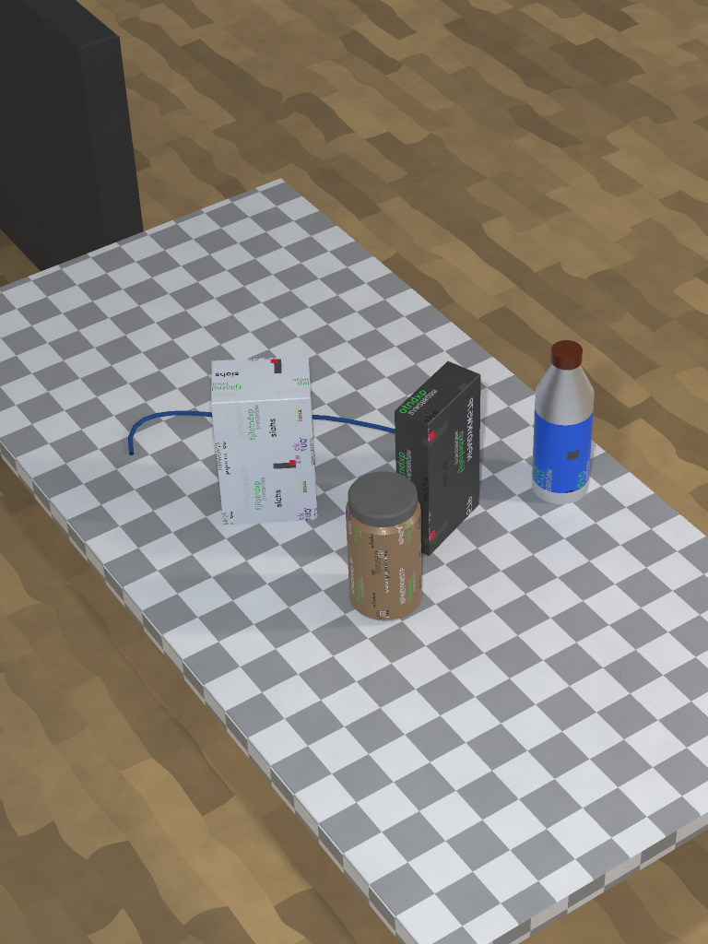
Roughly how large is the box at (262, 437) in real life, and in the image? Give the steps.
Physical size ≈ 16.9 cm
Endpoints: (258, 359), (268, 521)
Apparent size = √((268 − 258)² + (521 − 359)²) = 162 px
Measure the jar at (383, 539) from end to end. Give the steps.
Physical size ≈ 14.6 cm
Endpoints: (383, 471), (383, 619)
Apparent size = 619 − 471 = 148 px
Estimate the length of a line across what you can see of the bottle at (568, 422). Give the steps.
Physical size ≈ 5.7 cm
Endpoints: (534, 421), (592, 423)
Apparent size = √((592 − 534)² + (423 − 421)²) = 58 px
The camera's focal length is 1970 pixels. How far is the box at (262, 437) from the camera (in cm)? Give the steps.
Distance = focal length × physical size ÷ apparent size = 1970 × 16.9 ÷ 162 = 205.5 cm
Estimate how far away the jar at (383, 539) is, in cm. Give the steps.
Distance = focal length × physical size ÷ apparent size = 1970 × 14.6 ÷ 148 = 194.3 cm
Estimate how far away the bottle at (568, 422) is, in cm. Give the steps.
Distance = focal length × physical size ÷ apparent size = 1970 × 5.7 ÷ 58 = 193.6 cm
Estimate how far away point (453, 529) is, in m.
1.961
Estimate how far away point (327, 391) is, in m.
2.135
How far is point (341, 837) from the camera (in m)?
1.686
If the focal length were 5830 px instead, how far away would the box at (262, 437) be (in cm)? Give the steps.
Distance = focal length × physical size ÷ apparent size = 5830 × 16.9 ÷ 162 = 608.2 cm
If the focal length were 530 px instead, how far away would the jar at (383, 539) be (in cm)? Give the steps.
Distance = focal length × physical size ÷ apparent size = 530 × 14.6 ÷ 148 = 52.3 cm
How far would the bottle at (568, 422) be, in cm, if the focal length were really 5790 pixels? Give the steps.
Distance = focal length × physical size ÷ apparent size = 5790 × 5.7 ÷ 58 = 569.0 cm
